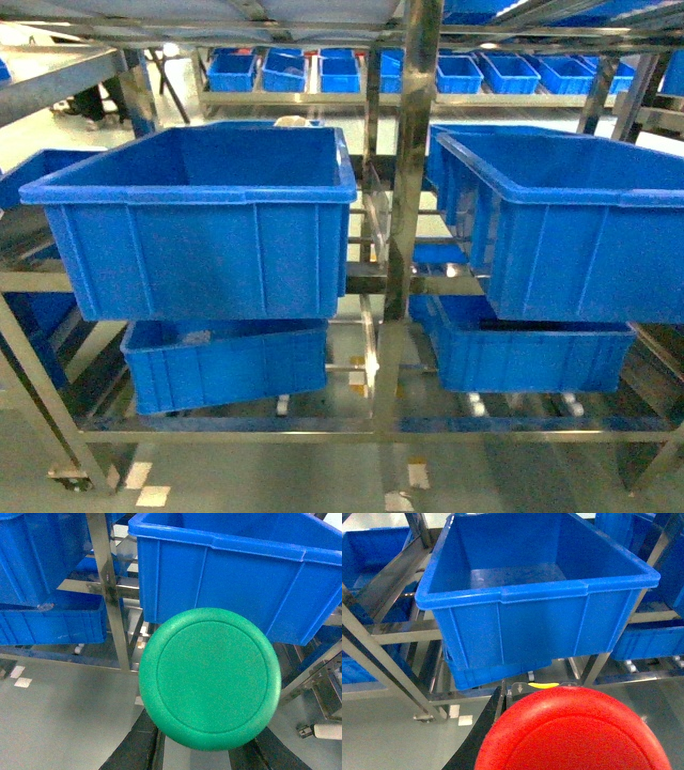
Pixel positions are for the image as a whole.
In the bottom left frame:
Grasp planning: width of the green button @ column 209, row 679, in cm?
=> 4.2 centimeters
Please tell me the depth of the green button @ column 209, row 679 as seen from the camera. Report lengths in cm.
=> 6.5 centimeters
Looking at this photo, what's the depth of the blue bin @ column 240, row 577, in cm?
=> 31.7 centimeters
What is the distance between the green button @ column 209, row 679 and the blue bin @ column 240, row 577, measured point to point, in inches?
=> 11.4 inches
